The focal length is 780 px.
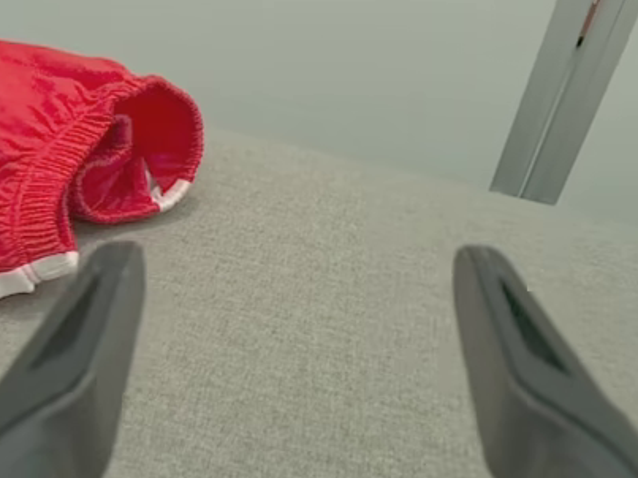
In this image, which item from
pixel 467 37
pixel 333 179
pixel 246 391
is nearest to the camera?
pixel 246 391

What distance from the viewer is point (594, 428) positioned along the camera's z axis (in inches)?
3.03

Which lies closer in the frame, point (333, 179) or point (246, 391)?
point (246, 391)

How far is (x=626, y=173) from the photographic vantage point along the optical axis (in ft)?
2.673

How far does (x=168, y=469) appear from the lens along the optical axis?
25.2 cm

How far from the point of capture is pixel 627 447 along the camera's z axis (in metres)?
0.075

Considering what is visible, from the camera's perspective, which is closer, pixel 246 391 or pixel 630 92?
pixel 246 391

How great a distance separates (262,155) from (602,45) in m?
0.436

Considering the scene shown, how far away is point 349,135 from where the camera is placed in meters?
0.827

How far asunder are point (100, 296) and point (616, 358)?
31.1cm

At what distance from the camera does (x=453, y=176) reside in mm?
837

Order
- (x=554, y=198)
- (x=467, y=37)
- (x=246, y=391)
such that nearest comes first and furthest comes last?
(x=246, y=391) → (x=467, y=37) → (x=554, y=198)

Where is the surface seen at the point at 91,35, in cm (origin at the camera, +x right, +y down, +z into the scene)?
(-24.0, -21.6, 80.3)

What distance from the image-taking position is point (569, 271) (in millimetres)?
418

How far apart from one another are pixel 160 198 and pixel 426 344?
14.7 cm

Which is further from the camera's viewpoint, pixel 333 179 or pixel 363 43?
pixel 363 43

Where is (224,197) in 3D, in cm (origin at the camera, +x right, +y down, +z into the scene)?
(-5.1, -2.3, 41.6)

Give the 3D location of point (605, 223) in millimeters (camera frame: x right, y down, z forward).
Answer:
(180, -10, 498)

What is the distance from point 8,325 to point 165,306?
6.3 centimetres

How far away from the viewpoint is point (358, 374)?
30.8 centimetres

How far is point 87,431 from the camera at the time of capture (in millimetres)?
79

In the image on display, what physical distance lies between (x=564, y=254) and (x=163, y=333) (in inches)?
9.41

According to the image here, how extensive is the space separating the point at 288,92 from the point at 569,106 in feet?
0.929
